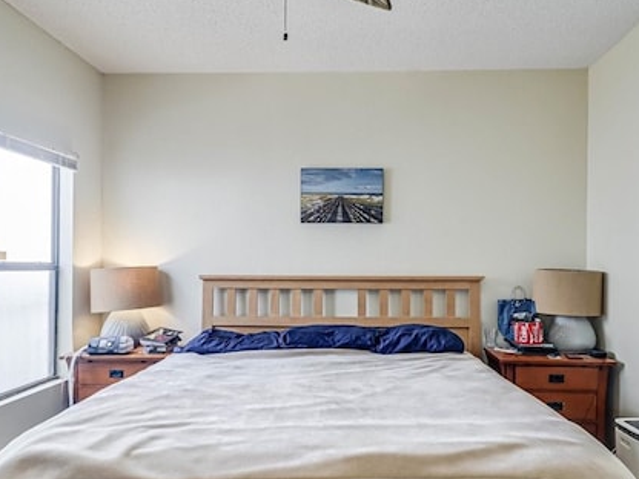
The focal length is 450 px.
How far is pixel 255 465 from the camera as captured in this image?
1143 mm

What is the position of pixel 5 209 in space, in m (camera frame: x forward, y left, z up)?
(2.75, 1.79, 0.16)

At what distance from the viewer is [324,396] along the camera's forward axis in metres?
1.77

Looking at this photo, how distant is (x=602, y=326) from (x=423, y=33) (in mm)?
2219

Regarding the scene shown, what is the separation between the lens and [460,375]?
2.09m

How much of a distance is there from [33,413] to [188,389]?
4.93ft

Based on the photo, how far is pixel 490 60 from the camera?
3.07m

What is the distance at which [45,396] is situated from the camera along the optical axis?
288 cm

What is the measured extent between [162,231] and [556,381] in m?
2.86

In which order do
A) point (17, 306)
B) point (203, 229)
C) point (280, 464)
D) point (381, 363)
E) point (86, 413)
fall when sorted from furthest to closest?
1. point (203, 229)
2. point (17, 306)
3. point (381, 363)
4. point (86, 413)
5. point (280, 464)

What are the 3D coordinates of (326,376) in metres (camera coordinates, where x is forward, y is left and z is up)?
(2.11, -0.04, -0.66)

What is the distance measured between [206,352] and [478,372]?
61.2 inches

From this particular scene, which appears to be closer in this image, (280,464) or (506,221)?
(280,464)

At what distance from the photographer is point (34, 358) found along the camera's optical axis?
9.65 ft

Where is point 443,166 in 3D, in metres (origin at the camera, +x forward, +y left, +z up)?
(3.22, -0.89, 0.51)

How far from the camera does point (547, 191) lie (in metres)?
3.13

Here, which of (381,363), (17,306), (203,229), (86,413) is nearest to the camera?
(86,413)

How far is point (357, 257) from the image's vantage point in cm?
324

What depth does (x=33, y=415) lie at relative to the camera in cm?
276

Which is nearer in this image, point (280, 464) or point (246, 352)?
point (280, 464)

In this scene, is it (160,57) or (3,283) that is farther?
(160,57)

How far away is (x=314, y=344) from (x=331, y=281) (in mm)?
564

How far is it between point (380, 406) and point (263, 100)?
2.45m
